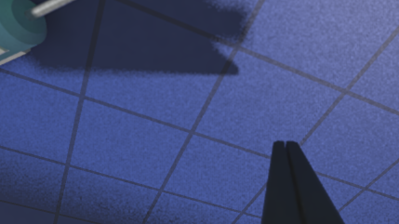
remaining fingertip advance to the screwdriver at (3, 28)	1.5cm
required lateral move for the screwdriver at (3, 28)	left
